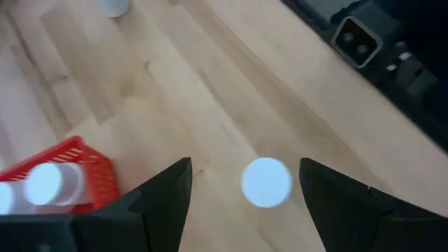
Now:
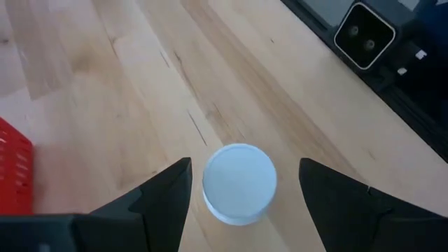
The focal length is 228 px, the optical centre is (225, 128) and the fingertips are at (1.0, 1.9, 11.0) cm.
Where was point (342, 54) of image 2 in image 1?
[341, 53]
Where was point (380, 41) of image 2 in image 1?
[371, 46]
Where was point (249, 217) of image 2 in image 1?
[273, 206]
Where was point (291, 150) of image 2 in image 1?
[305, 146]
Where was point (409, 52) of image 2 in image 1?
[396, 53]
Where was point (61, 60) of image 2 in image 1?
[111, 88]
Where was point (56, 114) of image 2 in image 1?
[119, 134]
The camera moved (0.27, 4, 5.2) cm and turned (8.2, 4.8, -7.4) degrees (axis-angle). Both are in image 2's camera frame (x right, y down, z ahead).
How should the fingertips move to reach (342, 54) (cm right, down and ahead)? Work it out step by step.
In image 1: (341, 53)
Lens distortion: small
Without the rotation = (341, 53) rotated by (-8.2, -4.8, 7.4) degrees = (321, 103)
Disparity in y = 103 − 54 = 49 px
Pixels from centre = 103 − 128 = -25 px
Depth = (focal length × move down − pixels from centre × move ahead) / disparity = (228 × 4 − (-25) × 5.2) / 49 = (912 − (-130)) / 49 = 1042 / 49 = 21.3 cm
Right of the camera ≈ 11.1 cm
Down from the camera ≈ -7.0 cm
Offset = (right, down, depth) − fingertips = (11.1, -7.0, 21.3) − (1.0, 1.9, 11.0) = (10.1, -8.9, 10.3) cm
If I closed now, would that point be between the fingertips? no
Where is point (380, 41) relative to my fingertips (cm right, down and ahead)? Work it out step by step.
In image 1: (371, 46)
Lens distortion: small
Without the rotation = (371, 46) rotated by (-8.2, -4.8, 7.4) degrees = (348, 101)
Disparity in y = 101 − 41 = 60 px
Pixels from centre = 101 − 128 = -27 px
Depth = (focal length × move down − pixels from centre × move ahead) / disparity = (228 × 4 − (-27) × 5.2) / 60 = (912 − (-140.4)) / 60 = 1052.4 / 60 = 17.5 cm
Right of the camera ≈ 12.1 cm
Down from the camera ≈ -6.8 cm
Offset = (right, down, depth) − fingertips = (12.1, -6.8, 17.5) − (1.0, 1.9, 11.0) = (11.1, -8.7, 6.5) cm
If I closed now, would that point be between the fingertips? no
